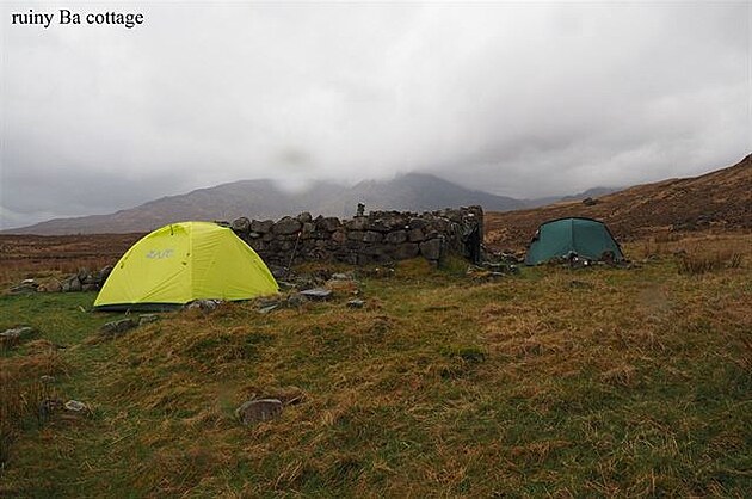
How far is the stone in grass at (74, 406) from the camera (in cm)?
510.9
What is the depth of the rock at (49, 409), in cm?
489.1
